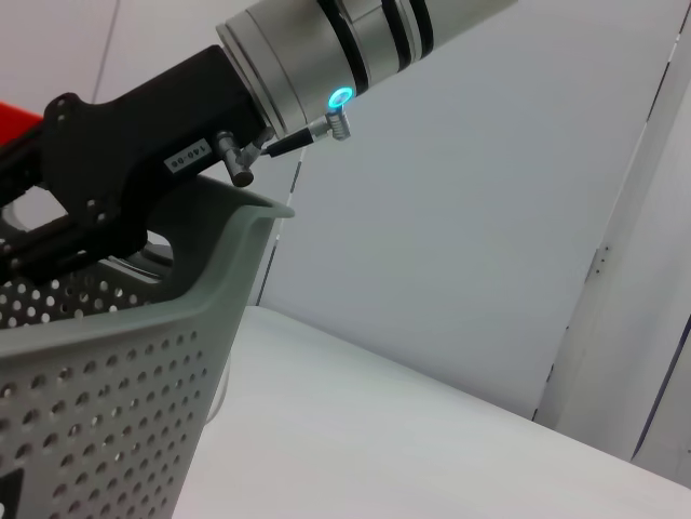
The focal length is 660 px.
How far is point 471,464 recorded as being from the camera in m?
0.583

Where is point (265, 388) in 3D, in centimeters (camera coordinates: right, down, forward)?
(-6.7, 11.5, 60.4)

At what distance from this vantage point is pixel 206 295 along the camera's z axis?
0.238m

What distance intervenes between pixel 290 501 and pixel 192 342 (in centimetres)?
21.0

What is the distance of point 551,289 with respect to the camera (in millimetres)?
804

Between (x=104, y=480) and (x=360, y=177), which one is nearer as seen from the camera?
(x=104, y=480)

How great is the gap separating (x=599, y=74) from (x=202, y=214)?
1.988 feet

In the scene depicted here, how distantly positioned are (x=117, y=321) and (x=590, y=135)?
2.332ft

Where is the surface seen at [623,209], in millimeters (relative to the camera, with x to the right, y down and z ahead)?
(343, -65, 796)

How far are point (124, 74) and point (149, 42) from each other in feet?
0.121

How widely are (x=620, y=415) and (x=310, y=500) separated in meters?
0.566

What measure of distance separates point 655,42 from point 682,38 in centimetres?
2.9

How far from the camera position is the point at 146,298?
35.0 centimetres

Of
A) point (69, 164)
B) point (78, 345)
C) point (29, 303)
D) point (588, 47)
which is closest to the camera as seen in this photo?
point (78, 345)

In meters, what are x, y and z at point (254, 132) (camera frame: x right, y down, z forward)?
(-0.035, -0.055, 0.278)

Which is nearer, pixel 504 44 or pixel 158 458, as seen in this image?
pixel 158 458

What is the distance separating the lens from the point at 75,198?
270 millimetres

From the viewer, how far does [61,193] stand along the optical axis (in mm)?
271

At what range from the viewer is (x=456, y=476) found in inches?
21.47

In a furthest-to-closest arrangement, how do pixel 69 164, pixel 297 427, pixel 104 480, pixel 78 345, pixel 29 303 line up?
pixel 297 427 → pixel 29 303 → pixel 69 164 → pixel 104 480 → pixel 78 345

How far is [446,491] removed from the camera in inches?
20.10

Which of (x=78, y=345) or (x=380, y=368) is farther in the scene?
(x=380, y=368)

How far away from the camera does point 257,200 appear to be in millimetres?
324
